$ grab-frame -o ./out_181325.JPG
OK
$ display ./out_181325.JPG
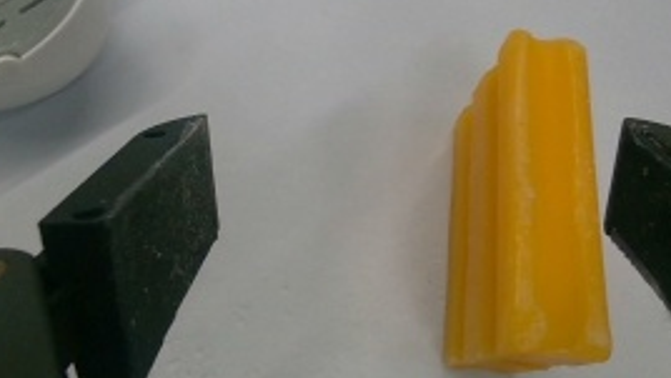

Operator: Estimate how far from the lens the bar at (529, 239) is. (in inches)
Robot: Approx. 5.9 inches
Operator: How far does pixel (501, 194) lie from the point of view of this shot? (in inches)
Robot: Approx. 6.4 inches
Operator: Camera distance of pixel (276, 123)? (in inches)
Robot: Approx. 9.2 inches
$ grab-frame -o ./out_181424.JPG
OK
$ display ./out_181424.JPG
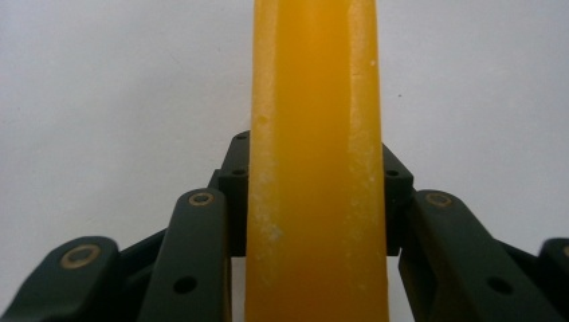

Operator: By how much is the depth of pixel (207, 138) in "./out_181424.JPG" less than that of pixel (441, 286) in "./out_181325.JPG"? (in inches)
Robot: 3.3 inches
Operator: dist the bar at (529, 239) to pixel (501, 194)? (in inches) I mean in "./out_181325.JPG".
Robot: Approx. 0.7 inches
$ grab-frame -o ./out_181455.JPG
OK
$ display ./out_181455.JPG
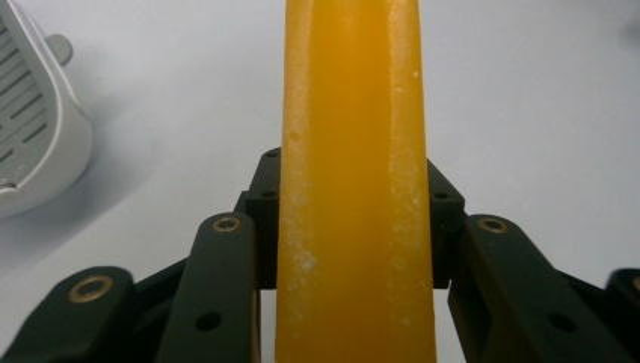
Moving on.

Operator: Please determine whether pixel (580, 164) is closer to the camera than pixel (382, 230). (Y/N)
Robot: N
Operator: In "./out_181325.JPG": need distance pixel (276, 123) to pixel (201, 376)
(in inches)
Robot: Approx. 4.1 inches
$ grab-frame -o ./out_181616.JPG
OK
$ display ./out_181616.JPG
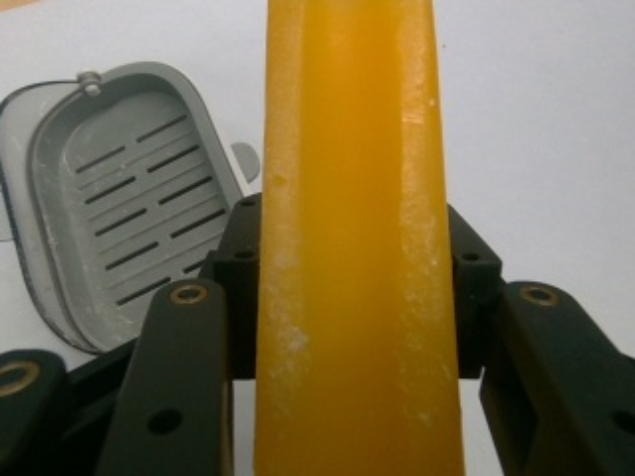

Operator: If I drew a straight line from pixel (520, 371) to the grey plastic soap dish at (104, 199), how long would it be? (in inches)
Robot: Approx. 7.0 inches
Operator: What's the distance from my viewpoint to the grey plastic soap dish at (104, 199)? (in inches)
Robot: Approx. 7.3 inches
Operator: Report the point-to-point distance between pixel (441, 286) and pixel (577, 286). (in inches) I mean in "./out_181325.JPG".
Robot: Approx. 2.8 inches
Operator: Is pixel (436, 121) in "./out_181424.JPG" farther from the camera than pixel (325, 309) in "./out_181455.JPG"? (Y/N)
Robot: Y
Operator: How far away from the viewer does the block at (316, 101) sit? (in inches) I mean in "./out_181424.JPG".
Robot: Approx. 2.9 inches
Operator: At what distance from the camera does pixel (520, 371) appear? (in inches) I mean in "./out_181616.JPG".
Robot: Approx. 2.6 inches
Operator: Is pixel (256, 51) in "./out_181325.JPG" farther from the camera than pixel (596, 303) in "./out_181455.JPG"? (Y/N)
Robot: Y
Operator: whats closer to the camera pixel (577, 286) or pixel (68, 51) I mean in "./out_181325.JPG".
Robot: Pixel (577, 286)
